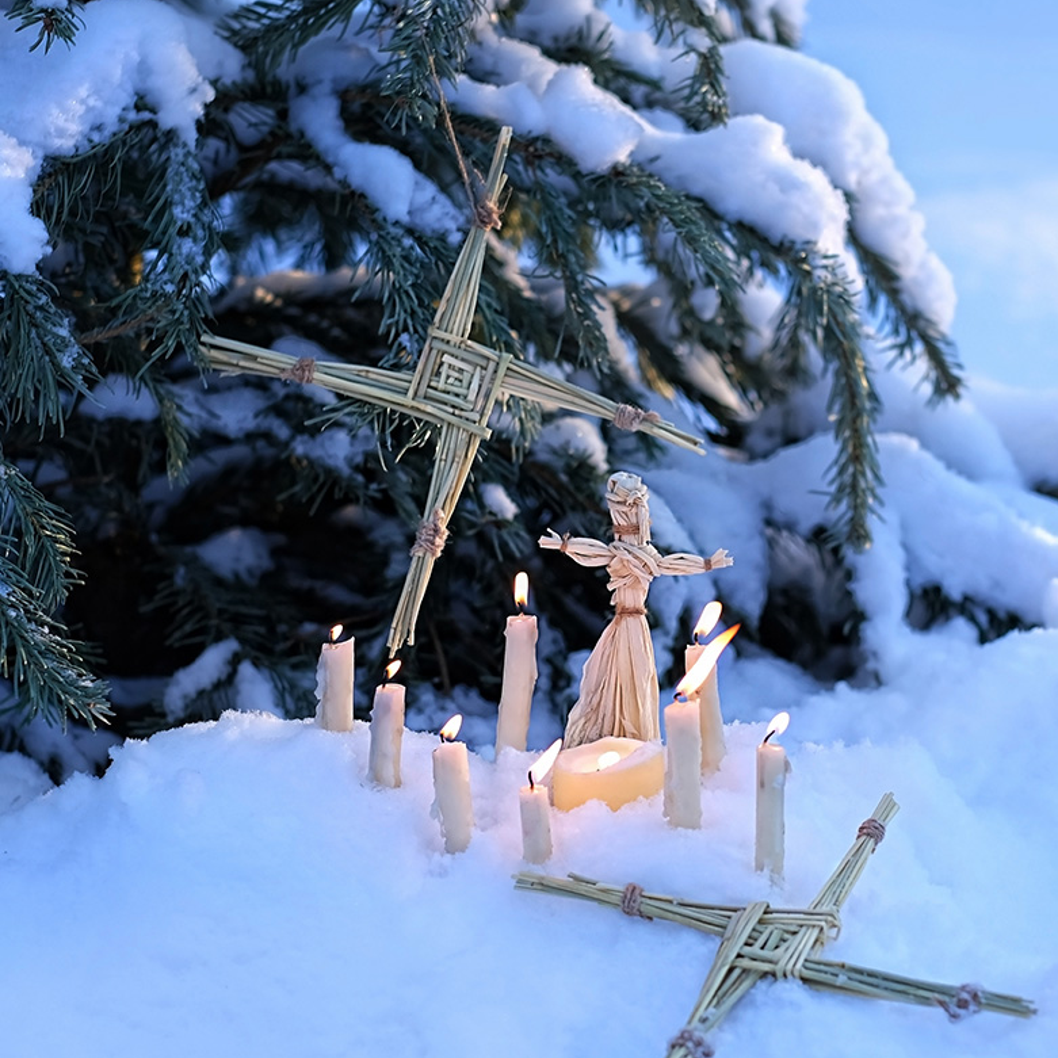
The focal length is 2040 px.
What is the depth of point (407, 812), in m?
1.14
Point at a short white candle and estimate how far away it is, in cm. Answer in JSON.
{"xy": [688, 740], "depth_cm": 111.2}
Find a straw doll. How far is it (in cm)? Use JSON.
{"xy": [627, 634], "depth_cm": 118.0}
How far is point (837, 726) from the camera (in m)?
1.42
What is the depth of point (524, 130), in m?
1.41
